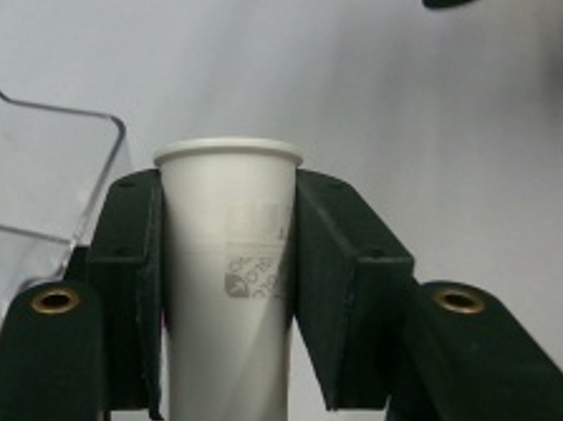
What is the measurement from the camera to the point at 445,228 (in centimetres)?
25.5

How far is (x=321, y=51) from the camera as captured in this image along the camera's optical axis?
1.045 ft

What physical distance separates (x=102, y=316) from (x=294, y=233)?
0.04 metres

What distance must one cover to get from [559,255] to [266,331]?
19.4cm

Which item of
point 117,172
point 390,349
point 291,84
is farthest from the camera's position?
point 291,84

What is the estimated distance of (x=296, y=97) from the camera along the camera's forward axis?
0.974 feet

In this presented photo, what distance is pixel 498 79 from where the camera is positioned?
312mm

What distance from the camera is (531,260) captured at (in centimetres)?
24.8

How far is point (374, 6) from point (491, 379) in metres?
0.31

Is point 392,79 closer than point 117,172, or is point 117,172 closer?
point 117,172

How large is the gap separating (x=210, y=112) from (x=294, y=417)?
0.523 feet

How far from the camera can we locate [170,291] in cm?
9.9

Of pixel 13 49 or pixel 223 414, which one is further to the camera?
pixel 13 49

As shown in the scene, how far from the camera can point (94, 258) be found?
2.96 inches

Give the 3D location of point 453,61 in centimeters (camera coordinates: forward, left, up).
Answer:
(31.8, -9.0, 7.9)

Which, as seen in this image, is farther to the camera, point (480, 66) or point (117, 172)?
point (480, 66)

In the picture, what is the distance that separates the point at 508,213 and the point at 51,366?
239 mm

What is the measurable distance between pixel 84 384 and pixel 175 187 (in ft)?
0.16

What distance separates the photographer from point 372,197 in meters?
0.26

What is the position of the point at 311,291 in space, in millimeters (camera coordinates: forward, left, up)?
(95, -5, -14)

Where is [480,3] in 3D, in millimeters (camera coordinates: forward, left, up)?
(349, -113, 120)

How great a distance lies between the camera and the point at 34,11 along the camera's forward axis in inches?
12.89

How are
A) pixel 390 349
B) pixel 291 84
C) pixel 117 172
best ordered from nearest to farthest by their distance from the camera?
pixel 390 349, pixel 117 172, pixel 291 84
